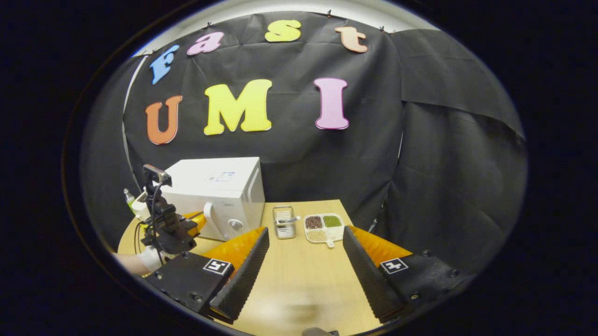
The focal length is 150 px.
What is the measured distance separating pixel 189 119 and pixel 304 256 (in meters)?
0.842

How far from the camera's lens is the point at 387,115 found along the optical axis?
628 mm

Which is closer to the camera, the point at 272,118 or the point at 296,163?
the point at 272,118

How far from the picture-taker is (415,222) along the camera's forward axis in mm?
562

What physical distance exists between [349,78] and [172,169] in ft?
3.002

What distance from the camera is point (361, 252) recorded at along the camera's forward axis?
8.7 cm

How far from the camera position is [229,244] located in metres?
0.100

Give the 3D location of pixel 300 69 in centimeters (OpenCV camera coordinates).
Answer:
(0.1, -54.3, 53.5)

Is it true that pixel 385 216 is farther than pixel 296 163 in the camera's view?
Yes

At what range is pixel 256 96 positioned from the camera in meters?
0.589

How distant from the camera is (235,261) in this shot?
7.8 centimetres

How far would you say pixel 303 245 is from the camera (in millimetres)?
454

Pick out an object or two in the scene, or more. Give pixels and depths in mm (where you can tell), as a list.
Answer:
- small wire basket [284, 222]
- microwave [219, 196]: 333 mm
- white sleeve [149, 259]

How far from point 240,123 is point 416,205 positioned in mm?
995

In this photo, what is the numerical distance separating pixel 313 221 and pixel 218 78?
2.886ft

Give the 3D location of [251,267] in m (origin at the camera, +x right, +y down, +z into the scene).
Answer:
(-0.035, 0.077, 0.081)

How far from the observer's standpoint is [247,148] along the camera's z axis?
27.15 inches

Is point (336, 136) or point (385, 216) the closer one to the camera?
point (336, 136)
